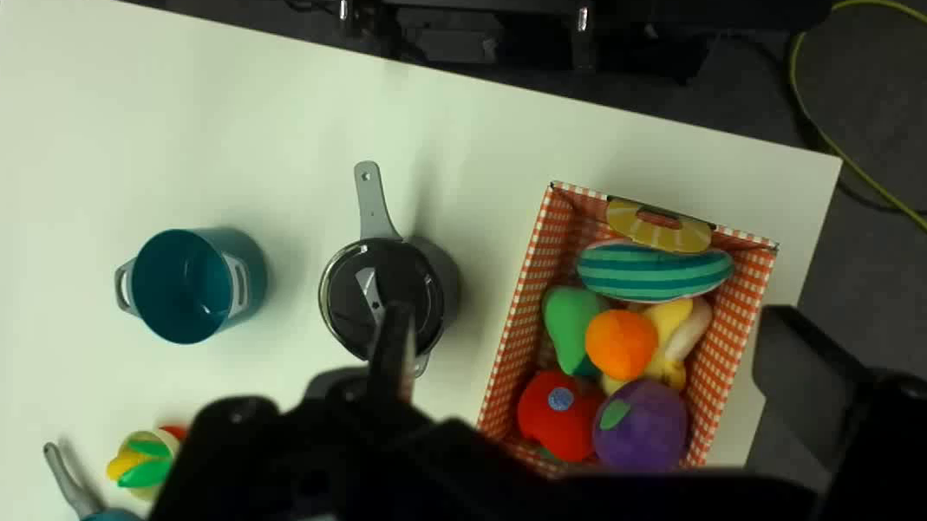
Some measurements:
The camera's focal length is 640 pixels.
How much is the distance from the green striped plush near 655,270 to the smaller orange plush near 621,345? Report lengths in inches. Reply in plain English. -> Roughly 2.7 in in a straight line.
How much is the distance from the green pear-like plush near 571,326 to the purple plush near 645,432? Report lengths in inches. Reply in plain English. -> Roughly 4.1 in in a straight line.
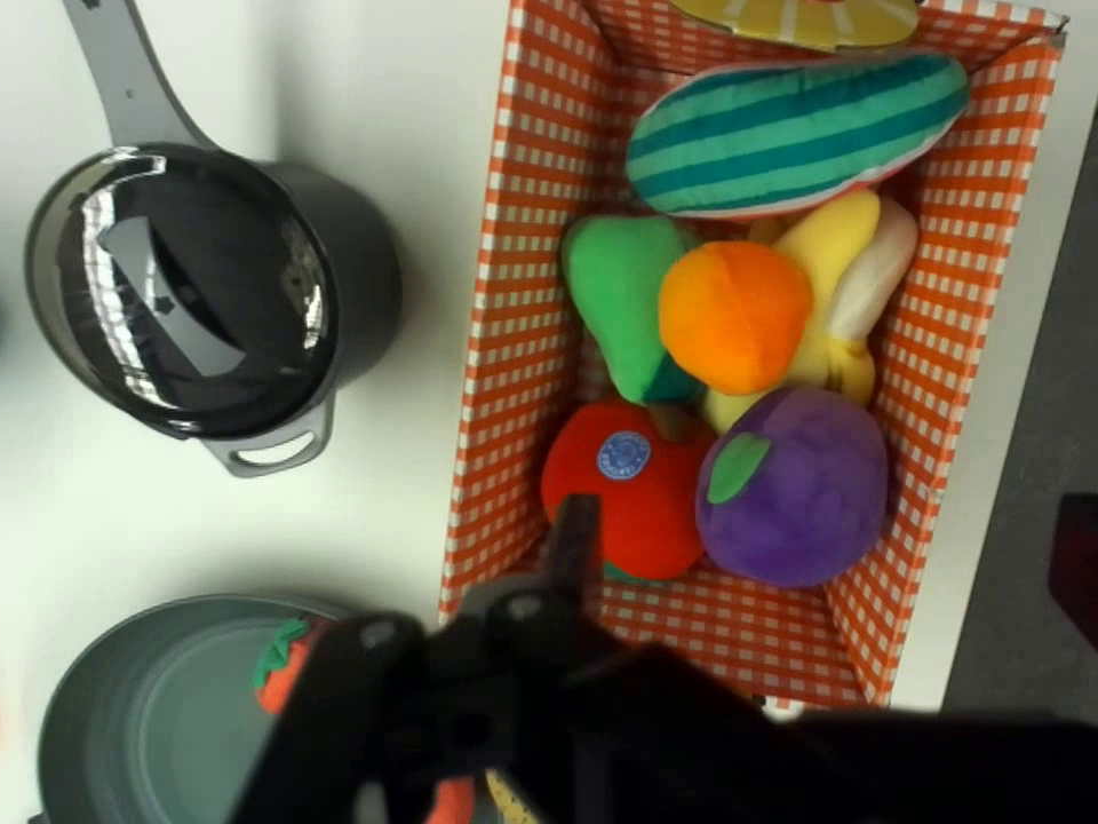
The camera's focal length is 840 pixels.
How much is the distance from the watermelon slice near 796,132 to the red plushie near 636,505? Report lengths in inches. Reply in plain English. -> Roughly 6.1 in in a straight line.
How much is the distance from the banana near 830,263 to the green leaf near 738,468? Report lengths in inches. Reply in plain English. -> Roughly 3.4 in in a straight line.
